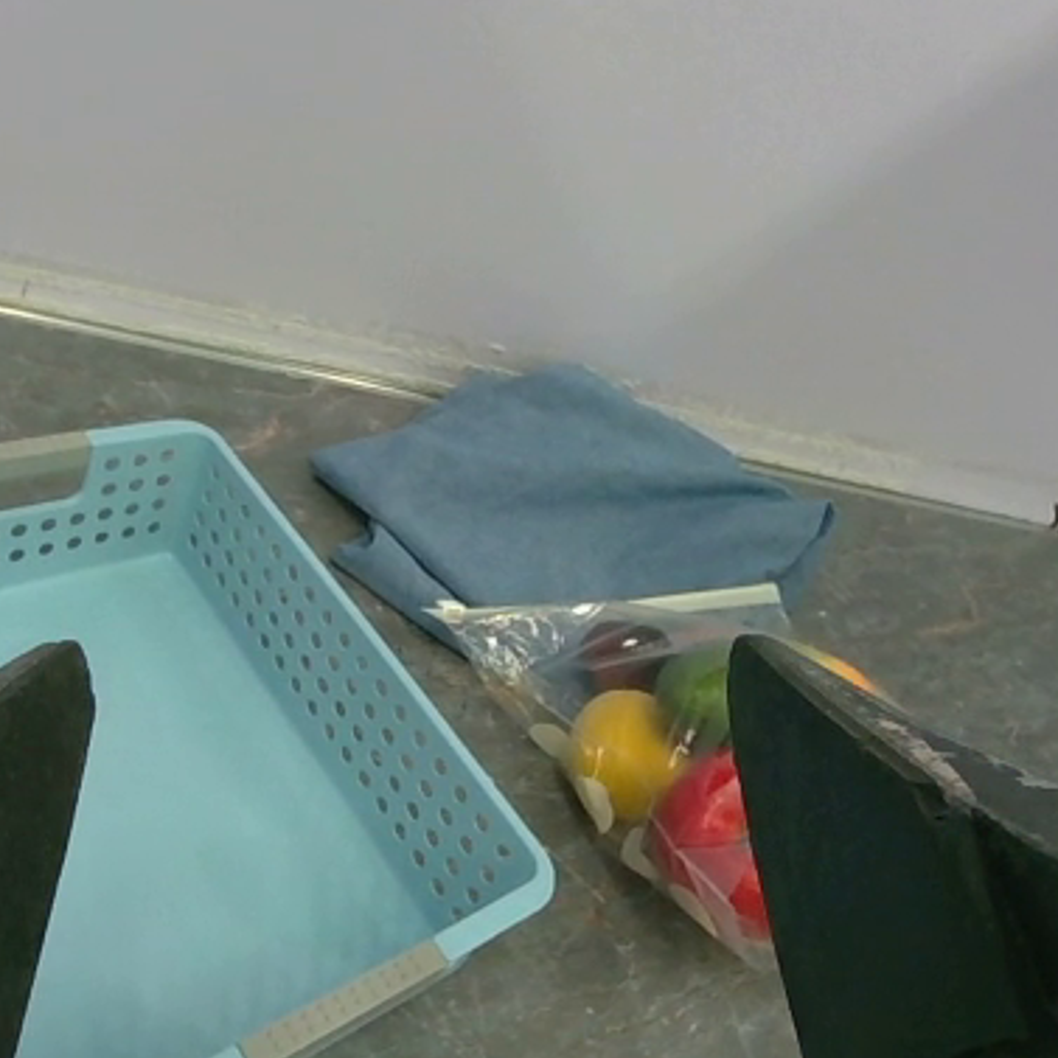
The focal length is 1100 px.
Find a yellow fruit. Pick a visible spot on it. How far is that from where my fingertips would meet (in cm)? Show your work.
Where the fingertips would meet: at (403, 662), depth: about 14.9 cm
Yellow fruit: at (624, 753), depth: about 51.6 cm
Forward = object depth - fingertip depth = 51.6 - 14.9 = 36.7 cm
Right of the fingertips: about 9.8 cm
Down from the fingertips: about 9.1 cm
Distance = sqrt(forward^2 + right^2 + down^2) = sqrt(36.7^2 + 9.8^2 + 9.1^2) = 39.1 cm
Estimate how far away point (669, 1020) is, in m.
0.482
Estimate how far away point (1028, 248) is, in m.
0.839
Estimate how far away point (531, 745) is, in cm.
58.2
